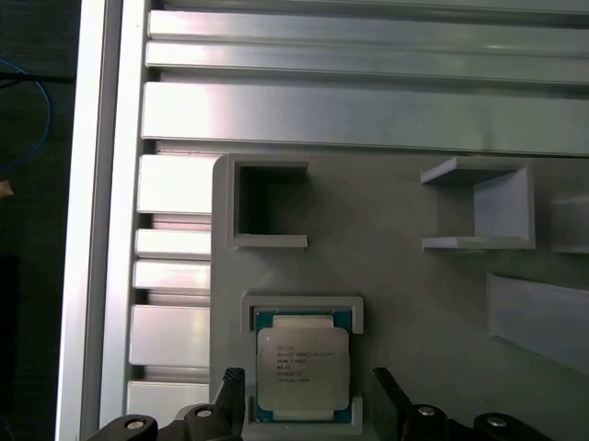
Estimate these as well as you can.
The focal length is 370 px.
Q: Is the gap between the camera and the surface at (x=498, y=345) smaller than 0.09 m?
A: nope
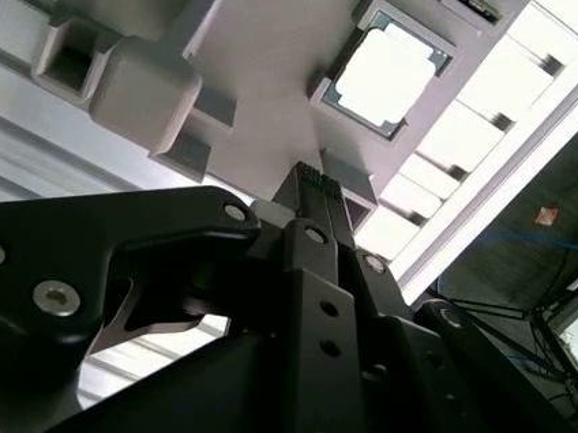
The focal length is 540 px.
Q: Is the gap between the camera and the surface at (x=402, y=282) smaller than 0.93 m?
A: yep
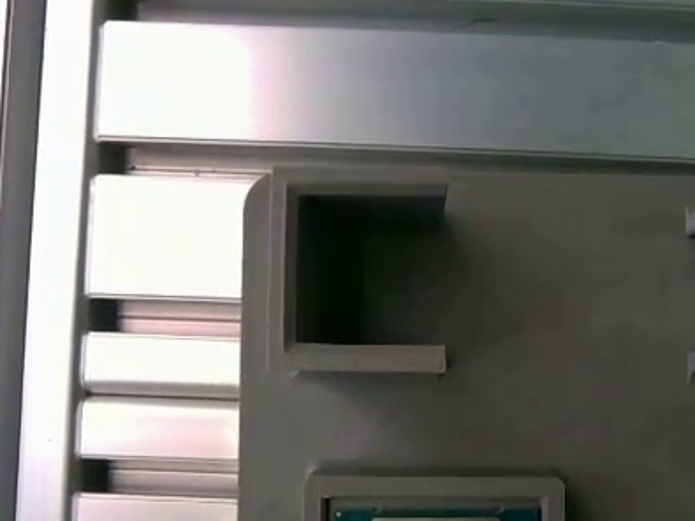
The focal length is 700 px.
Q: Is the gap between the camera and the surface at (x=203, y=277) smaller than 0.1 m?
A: nope
